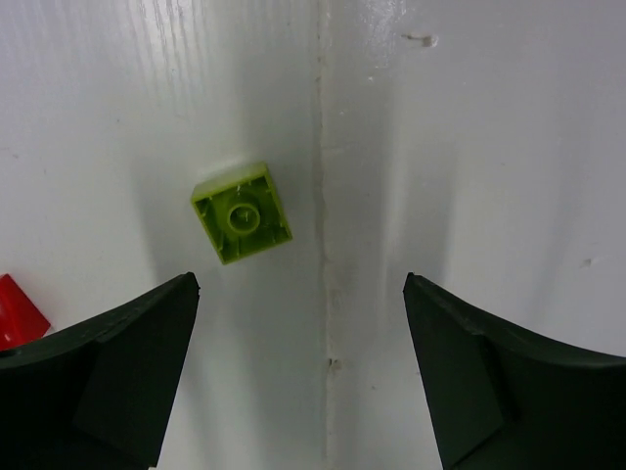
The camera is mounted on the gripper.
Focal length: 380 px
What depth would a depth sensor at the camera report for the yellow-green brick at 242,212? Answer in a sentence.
The camera is 154 millimetres from the yellow-green brick at 242,212.
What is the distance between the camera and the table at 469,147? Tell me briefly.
174 millimetres or so.
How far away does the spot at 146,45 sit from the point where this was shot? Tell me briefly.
Maybe 141 millimetres.
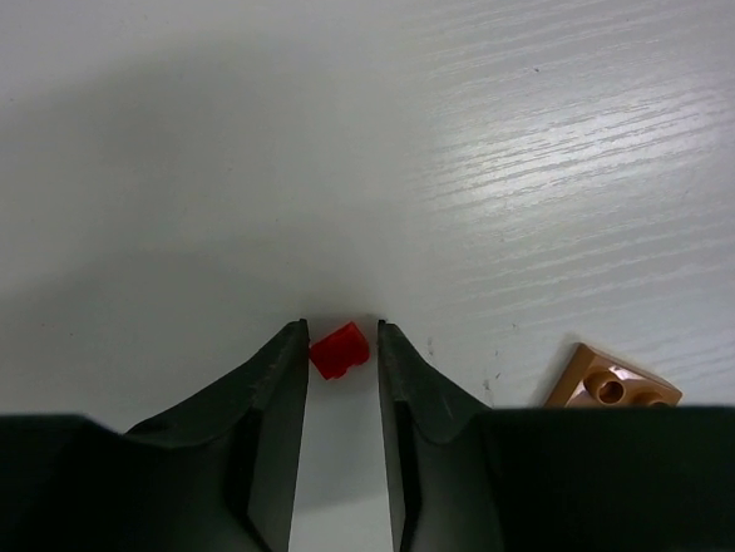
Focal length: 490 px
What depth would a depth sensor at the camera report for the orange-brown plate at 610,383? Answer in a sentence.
The camera is 146 millimetres from the orange-brown plate at 610,383.
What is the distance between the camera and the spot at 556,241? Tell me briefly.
144 millimetres or so.
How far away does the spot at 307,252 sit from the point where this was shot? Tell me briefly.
Maybe 145 millimetres.
